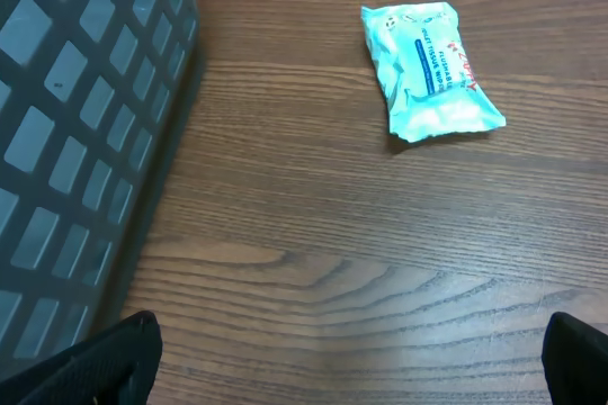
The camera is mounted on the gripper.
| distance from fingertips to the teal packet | 0.197 m |
